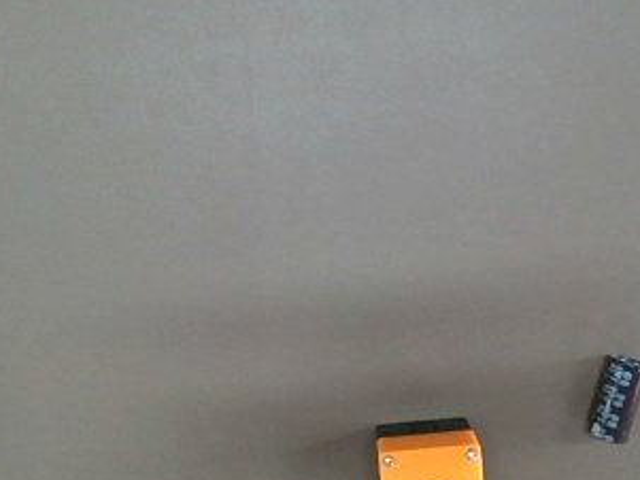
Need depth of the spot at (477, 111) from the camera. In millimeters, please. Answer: 602 millimeters
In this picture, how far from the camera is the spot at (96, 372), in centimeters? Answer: 63 centimeters
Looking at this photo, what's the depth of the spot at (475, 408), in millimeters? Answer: 626 millimeters
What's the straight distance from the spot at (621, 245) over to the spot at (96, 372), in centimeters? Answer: 41 centimeters
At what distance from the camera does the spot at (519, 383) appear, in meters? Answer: 0.62 meters
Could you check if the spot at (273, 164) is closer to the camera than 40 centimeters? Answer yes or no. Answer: no
